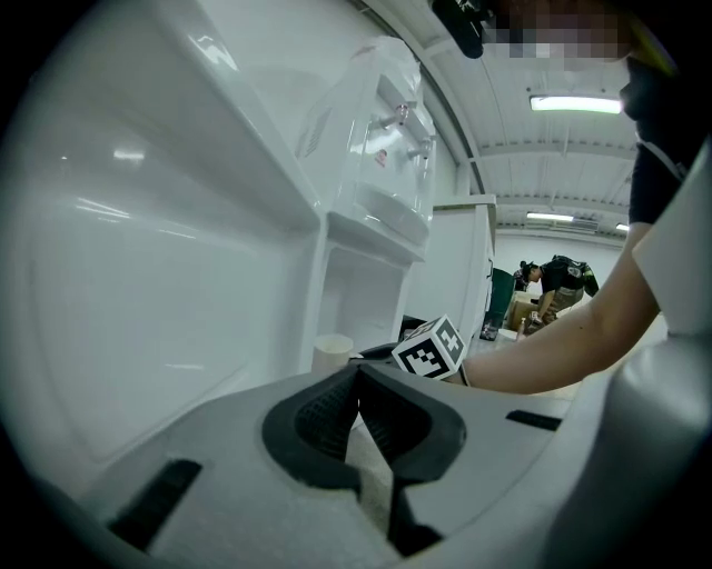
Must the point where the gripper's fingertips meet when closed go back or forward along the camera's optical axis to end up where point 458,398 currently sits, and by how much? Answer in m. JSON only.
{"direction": "back", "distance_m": 0.049}

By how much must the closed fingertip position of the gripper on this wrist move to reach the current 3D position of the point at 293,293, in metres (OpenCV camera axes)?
(-0.076, -0.042, 0.065)

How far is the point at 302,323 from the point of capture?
180 millimetres

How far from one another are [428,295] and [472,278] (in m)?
0.214

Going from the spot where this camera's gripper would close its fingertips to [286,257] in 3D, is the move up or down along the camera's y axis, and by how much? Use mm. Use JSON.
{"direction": "up", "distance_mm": 81}

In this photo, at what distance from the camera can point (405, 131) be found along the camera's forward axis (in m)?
0.315

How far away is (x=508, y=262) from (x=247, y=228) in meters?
5.555

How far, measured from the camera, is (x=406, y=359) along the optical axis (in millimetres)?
211

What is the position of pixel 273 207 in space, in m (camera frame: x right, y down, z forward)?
(-0.066, -0.061, 0.118)

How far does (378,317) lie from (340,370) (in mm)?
354

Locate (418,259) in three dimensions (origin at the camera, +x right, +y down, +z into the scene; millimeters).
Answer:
(146, -57, 378)

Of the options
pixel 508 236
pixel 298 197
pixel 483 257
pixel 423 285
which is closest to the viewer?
pixel 298 197

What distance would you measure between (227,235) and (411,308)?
83.9 cm

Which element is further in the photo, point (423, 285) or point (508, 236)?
point (508, 236)

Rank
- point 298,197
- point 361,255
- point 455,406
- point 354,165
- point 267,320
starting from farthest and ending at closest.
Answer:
point 361,255, point 354,165, point 267,320, point 298,197, point 455,406

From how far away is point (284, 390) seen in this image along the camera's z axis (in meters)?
0.072

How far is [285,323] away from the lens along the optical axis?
17.3 cm

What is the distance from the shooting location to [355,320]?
49.4 cm

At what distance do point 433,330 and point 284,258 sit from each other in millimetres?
196

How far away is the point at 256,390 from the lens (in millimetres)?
69

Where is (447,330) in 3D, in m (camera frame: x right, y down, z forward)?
(0.130, 0.067, 0.219)

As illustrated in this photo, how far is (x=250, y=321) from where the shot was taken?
0.135 meters

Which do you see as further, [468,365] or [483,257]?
[483,257]

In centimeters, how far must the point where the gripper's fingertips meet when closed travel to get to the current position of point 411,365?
13.1

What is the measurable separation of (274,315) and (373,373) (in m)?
0.120

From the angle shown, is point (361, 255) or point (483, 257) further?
point (483, 257)

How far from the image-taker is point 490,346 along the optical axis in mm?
1168
